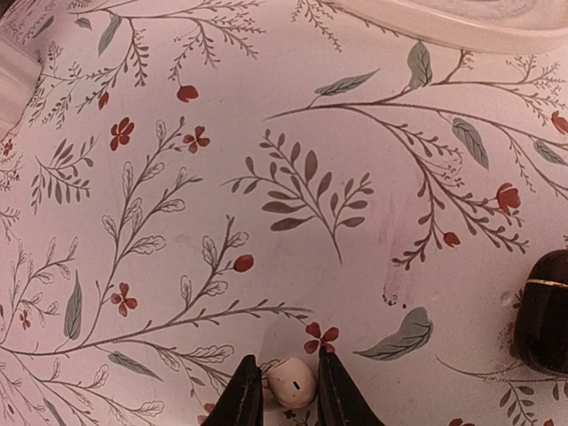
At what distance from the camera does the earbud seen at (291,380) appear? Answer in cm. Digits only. 9.3
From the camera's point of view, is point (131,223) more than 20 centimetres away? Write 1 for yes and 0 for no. 0
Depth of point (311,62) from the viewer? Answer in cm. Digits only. 12.0
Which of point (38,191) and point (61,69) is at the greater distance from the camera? point (61,69)
